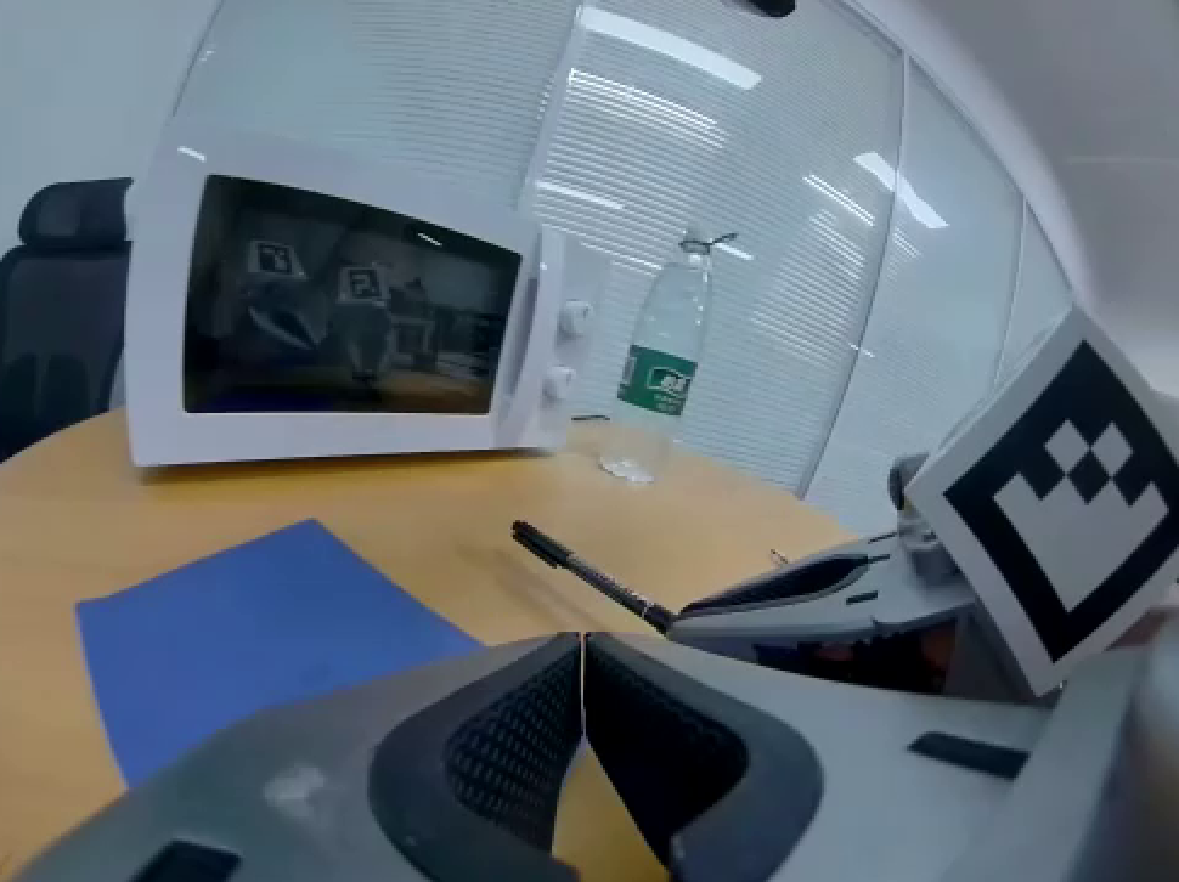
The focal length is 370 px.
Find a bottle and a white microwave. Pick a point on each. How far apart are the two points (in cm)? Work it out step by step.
Bottle: at (672, 329), depth ≈ 40.5 cm
White microwave: at (319, 302), depth ≈ 22.8 cm
Gap in the image plane ≈ 30.2 cm
Depth gap = 40.5 - 22.8 = 17.7 cm
Distance = sqrt(gap in the image plane^2 + depth gap^2) = sqrt(30.2^2 + 17.7^2) = 35.0 cm
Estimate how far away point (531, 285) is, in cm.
34.0
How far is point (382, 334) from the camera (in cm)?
27.1
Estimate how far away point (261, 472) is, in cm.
24.9
